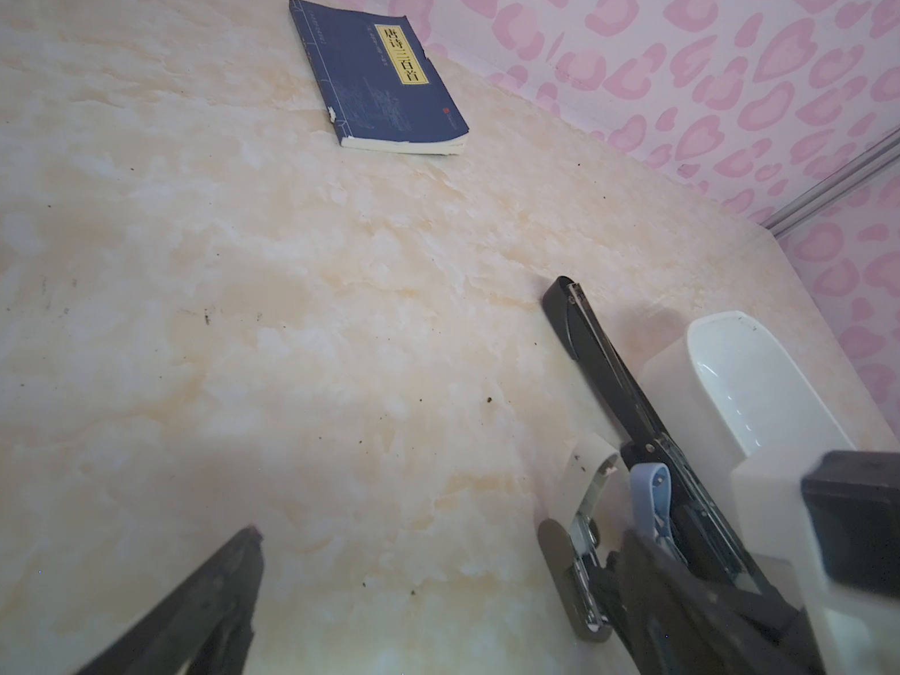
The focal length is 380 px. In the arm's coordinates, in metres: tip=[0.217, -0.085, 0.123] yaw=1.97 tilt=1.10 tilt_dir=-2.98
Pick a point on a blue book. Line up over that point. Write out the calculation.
Blue book: pixel (384, 92)
Going straight down, the gripper lands at: (326, 578)
Gap right in the picture ≈ -0.006 m (measured in the arm's xy plane; from this camera angle, the point appears right of the landing spot)
Gap up in the picture ≈ 0.378 m
Picture right, in the arm's axes = (cos(yaw), sin(yaw)) = (cos(1.97), sin(1.97)) = (-0.389, 0.921)
Picture up, in the arm's axes = (-sin(yaw), cos(yaw)) = (-0.921, -0.389)
Move = gap right × picture right + gap up × picture up = -0.006 × (-0.389, 0.921) + 0.378 × (-0.921, -0.389) = (-0.346, -0.153) m
Target = tip + move = (0.217, -0.085) + (-0.346, -0.153) = (-0.129, -0.238) m
Length of the move = √((-0.346)² + (-0.153)²) = 0.378 m
Lined up before moving (within 0.02 m)? 0.378 ≥ 0.02, so no
